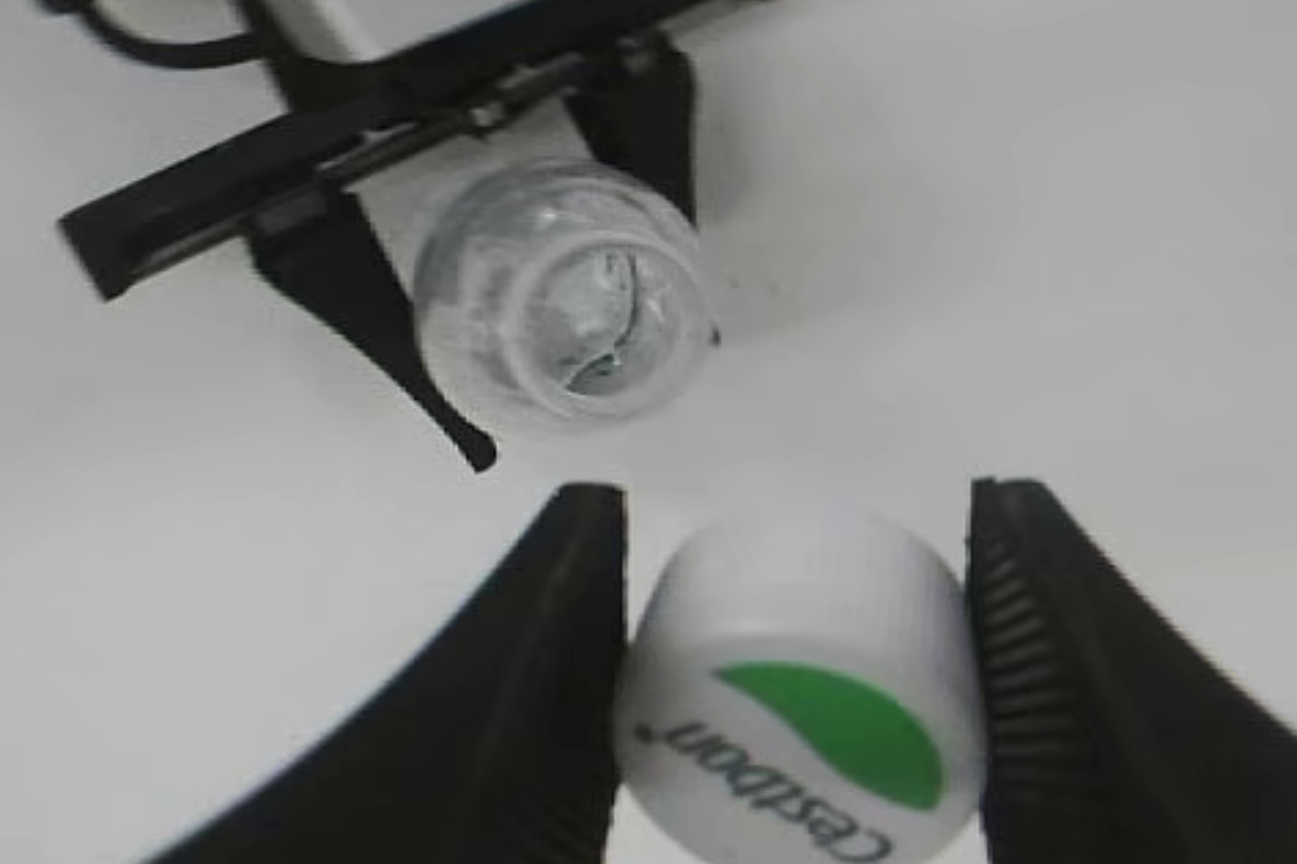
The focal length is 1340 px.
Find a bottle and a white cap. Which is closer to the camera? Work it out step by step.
Bottle: pixel (544, 341), depth ≈ 26.1 cm
White cap: pixel (799, 717), depth ≈ 10.0 cm
Compare the depths: 10.0 < 26.1
Closer to the camera: white cap
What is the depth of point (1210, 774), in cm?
7.5
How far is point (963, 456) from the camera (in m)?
0.400
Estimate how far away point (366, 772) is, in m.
0.076
